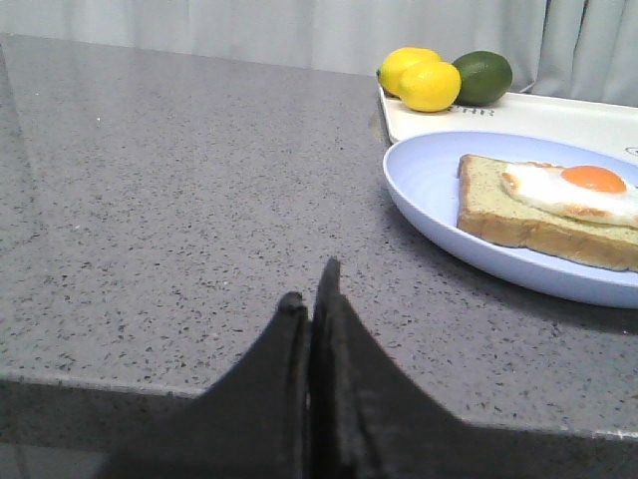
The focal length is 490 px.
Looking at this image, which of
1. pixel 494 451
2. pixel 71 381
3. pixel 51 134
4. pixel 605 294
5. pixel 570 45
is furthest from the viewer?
pixel 570 45

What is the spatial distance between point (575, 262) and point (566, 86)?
553 millimetres

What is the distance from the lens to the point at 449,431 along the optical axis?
0.07 metres

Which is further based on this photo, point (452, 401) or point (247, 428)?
point (452, 401)

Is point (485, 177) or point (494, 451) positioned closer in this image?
point (494, 451)

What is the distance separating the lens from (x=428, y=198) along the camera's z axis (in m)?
0.35

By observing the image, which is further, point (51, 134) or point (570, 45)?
point (570, 45)

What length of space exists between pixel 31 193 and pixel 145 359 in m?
0.18

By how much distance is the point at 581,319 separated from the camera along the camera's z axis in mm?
249

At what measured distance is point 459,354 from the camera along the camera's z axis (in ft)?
0.71

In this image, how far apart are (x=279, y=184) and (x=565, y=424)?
238mm

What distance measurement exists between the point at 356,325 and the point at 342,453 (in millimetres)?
35

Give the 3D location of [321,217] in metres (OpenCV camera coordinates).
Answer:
(0.001, 0.000, 0.322)

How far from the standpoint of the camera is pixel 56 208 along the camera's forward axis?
0.981 ft

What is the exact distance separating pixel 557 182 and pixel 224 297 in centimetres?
22.6

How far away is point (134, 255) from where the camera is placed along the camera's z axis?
0.857 feet

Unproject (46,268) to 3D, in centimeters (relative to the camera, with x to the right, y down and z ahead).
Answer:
(-13.5, 2.5, 24.3)

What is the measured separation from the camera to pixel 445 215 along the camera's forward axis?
331mm

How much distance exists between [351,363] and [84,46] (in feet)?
2.58

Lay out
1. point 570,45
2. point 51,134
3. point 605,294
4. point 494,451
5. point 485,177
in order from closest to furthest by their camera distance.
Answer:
1. point 494,451
2. point 605,294
3. point 485,177
4. point 51,134
5. point 570,45

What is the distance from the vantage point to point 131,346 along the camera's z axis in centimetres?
20.2

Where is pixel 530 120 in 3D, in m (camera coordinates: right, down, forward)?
(0.256, -0.118, 0.596)

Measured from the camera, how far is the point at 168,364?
0.641 ft
